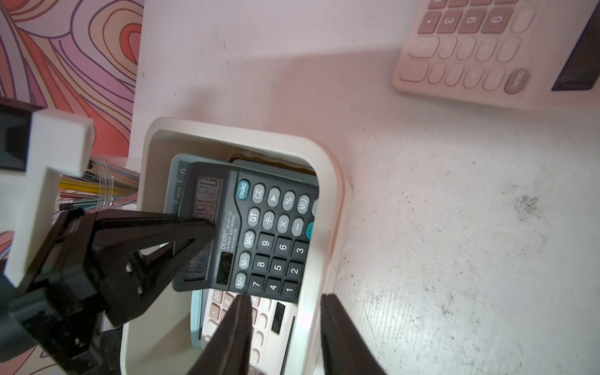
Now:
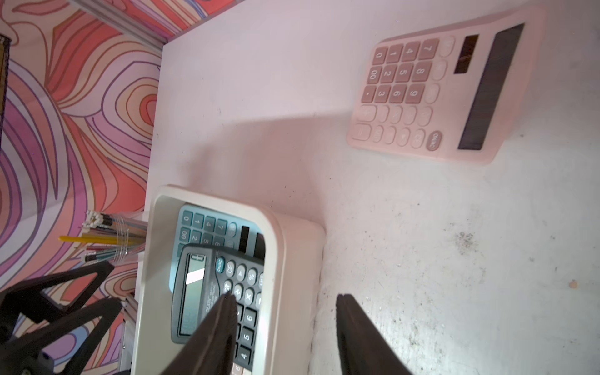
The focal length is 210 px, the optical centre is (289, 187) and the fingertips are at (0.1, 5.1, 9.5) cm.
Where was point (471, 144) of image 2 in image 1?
[572, 83]
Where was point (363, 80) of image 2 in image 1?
[422, 4]
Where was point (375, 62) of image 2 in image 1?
out of view
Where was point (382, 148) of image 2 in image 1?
[441, 91]
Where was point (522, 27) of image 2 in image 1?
out of view
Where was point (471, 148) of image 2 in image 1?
[572, 88]
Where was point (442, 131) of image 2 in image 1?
[530, 69]
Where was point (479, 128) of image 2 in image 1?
[588, 64]
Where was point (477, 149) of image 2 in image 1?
[582, 90]
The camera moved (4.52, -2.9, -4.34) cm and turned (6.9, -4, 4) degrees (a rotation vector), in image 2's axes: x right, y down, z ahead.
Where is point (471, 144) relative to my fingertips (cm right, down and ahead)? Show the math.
Same point in image 1: (572, 83)
Lens distortion: small
Corrected for the turn = (572, 83) rotated by (-6.9, 4, -4) degrees = (591, 84)
Disparity in x = 591 - 471 = 120 px
Pixels from centre = 591 - 289 = 302 px
Depth = (focal length · move right - pixels from centre · move ahead) / disparity = (210 · 4.52 - 302 · (-4.34)) / 120 = (949.2 - (-1310.68)) / 120 = 2259.88 / 120 = 18.8 cm
Right of the camera ≈ 16.3 cm
Down from the camera ≈ -3.6 cm
From the fingertips = (right, down, depth) - fingertips = (16.3, -3.6, 18.8) - (0.1, 5.1, 9.5) = (16.2, -8.7, 9.3) cm
Would closing now pinch that exact spot? no
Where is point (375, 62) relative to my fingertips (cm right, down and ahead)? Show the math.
Same point in image 1: out of view, so can't triangulate
Estimated depth ≈ 25.4 cm
Right of the camera ≈ 10.4 cm
Down from the camera ≈ -14.1 cm
From the fingertips = (right, down, depth) - fingertips = (10.4, -14.1, 25.4) - (0.1, 5.1, 9.5) = (10.3, -19.2, 15.9) cm
Would closing now pinch that exact spot? no
